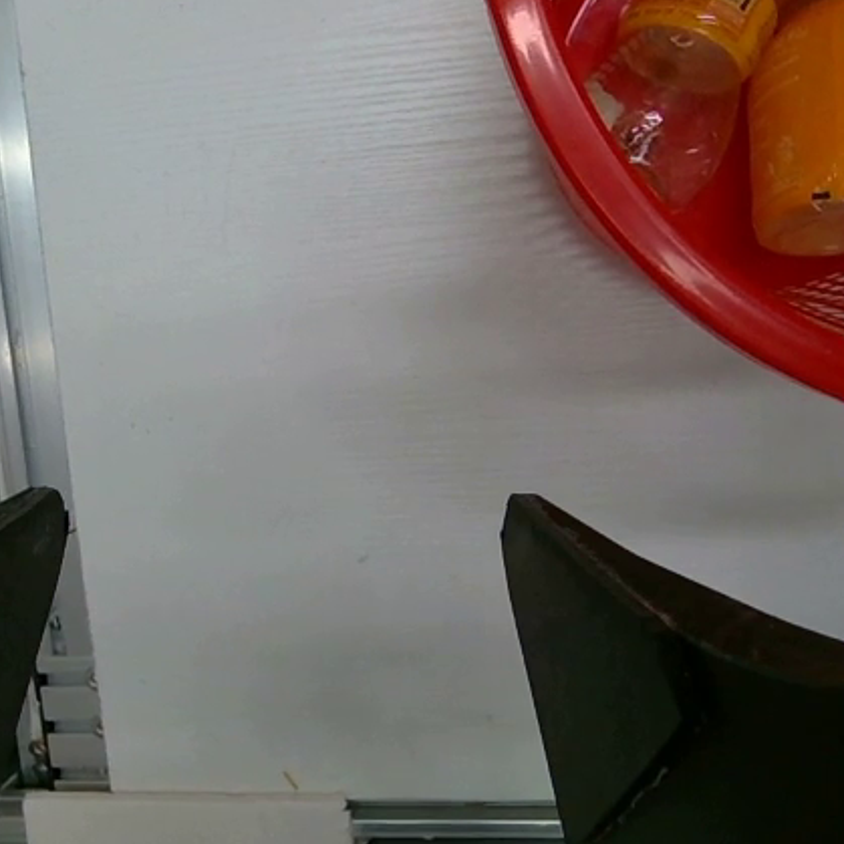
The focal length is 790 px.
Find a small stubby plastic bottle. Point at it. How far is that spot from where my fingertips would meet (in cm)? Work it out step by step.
Where the fingertips would meet: at (278, 509), depth: about 14.9 cm
Small stubby plastic bottle: at (695, 29), depth: about 29.8 cm
Ahead = object depth - fingertip depth = 29.8 - 14.9 = 14.9 cm
Right of the fingertips: about 15.3 cm
Down from the fingertips: about -16.6 cm
Straight-line distance = sqrt(ahead^2 + right^2 + down^2) = sqrt(14.9^2 + 15.3^2 + (-16.6)^2) = 27.0 cm
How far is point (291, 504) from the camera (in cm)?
40.8
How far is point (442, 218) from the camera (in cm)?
37.7
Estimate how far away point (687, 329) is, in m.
0.367
